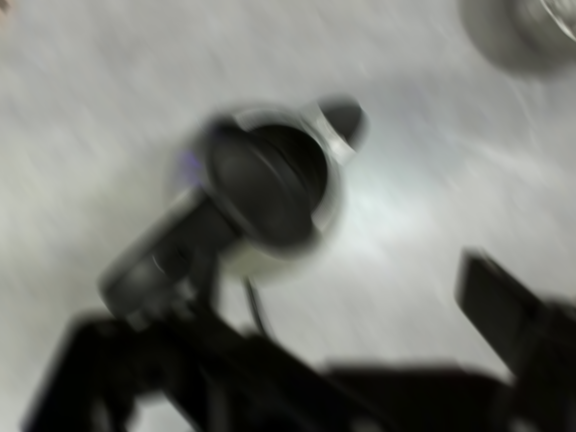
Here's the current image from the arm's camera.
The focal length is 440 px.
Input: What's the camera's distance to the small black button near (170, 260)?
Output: 26.0 cm
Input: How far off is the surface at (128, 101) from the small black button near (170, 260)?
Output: 28.8 cm
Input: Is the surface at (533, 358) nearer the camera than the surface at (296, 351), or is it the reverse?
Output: the surface at (533, 358)
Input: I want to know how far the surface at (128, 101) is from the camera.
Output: 47.9 cm
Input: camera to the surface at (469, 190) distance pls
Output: 54.9 cm
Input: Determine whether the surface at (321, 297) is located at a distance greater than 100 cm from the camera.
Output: no
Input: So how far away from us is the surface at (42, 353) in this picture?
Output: 45.4 cm
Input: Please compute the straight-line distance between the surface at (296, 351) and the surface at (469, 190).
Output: 28.5 cm
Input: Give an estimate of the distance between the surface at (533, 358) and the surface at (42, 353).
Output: 49.1 cm
